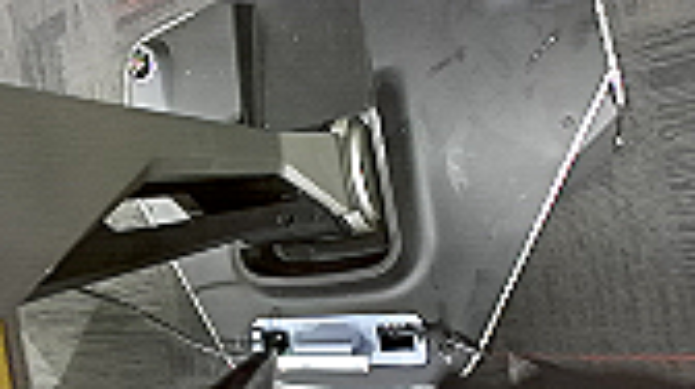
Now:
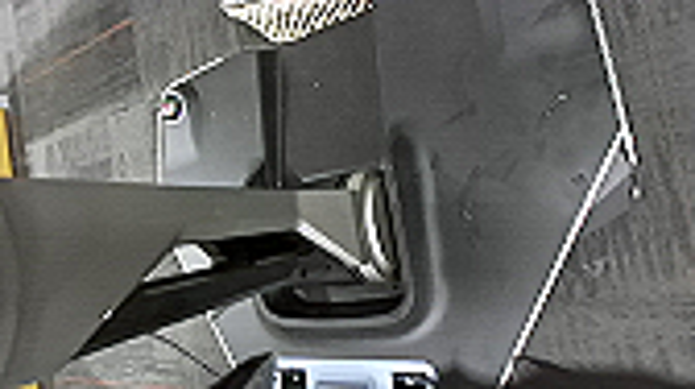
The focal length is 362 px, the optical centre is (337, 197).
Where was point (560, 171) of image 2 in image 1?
[548, 114]
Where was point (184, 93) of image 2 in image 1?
[153, 48]
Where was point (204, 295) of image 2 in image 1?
[176, 241]
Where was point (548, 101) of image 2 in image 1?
[537, 44]
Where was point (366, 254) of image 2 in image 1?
[353, 203]
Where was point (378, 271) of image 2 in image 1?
[365, 221]
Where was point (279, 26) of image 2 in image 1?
out of view
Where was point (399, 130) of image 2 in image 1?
[383, 77]
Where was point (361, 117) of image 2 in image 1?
[344, 70]
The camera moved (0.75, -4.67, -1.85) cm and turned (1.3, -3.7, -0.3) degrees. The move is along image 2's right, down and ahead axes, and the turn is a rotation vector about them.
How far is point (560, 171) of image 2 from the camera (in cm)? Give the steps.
Match in image 1: (548, 114)
Lens distortion: small
Corrected for the turn = (548, 114) rotated by (-1.3, 3.7, 0.3) degrees = (580, 121)
Disparity in y = 121 - 171 = -50 px
Pixels from centre = 121 - 197 = -76 px
Depth = (focal length * move down - pixels from centre * move ahead) / disparity = (362 * (-4.67) - (-76) * (-1.85)) / (-50) = (-1690.54 - 140.6) / (-50) = -1831.14 / (-50) = 36.6 cm
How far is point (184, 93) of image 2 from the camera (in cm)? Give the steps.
Match in image 1: (153, 48)
Lens distortion: small
Corrected for the turn = (153, 48) rotated by (-1.3, 3.7, 0.3) degrees = (184, 61)
Disparity in y = 61 - 93 = -32 px
Pixels from centre = 61 - 197 = -136 px
Depth = (focal length * move down - pixels from centre * move ahead) / disparity = (362 * (-4.67) - (-136) * (-1.85)) / (-32) = (-1690.54 - 251.6) / (-32) = -1942.14 / (-32) = 60.7 cm
